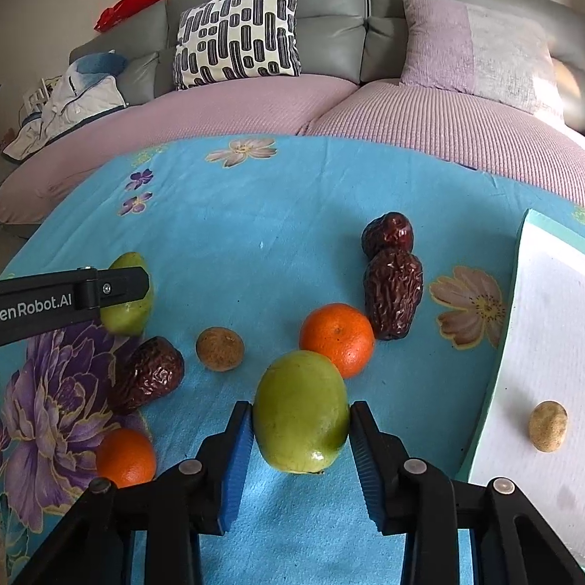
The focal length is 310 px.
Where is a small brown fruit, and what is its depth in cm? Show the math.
Position in the image: (219, 348)
Endpoints: (195, 349), (244, 349)
Size in pixels = 244 - 195 = 49 px
True size ≈ 2.7 cm
Distance from the camera = focal length × true size / size in pixels = 310 × 2.7 / 49 = 17.1 cm
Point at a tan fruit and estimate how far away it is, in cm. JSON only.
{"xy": [547, 426], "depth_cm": 10.8}
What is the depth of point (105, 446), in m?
0.127
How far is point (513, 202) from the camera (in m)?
0.227
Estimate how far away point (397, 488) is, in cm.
7.1
